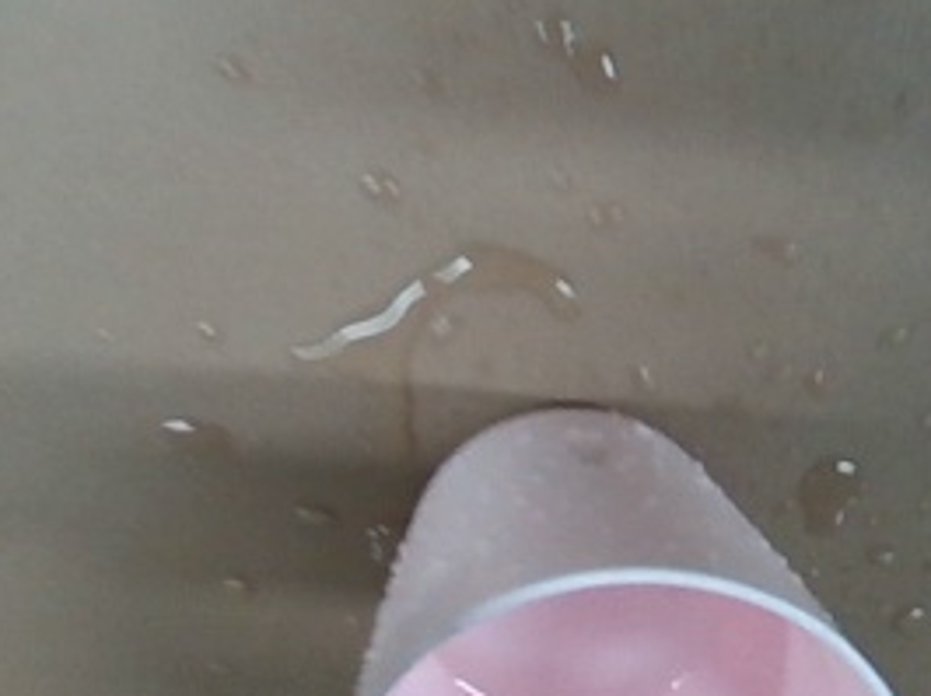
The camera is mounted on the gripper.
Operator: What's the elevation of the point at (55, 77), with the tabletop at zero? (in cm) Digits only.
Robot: 0.0
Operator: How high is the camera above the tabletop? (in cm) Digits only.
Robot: 22.9
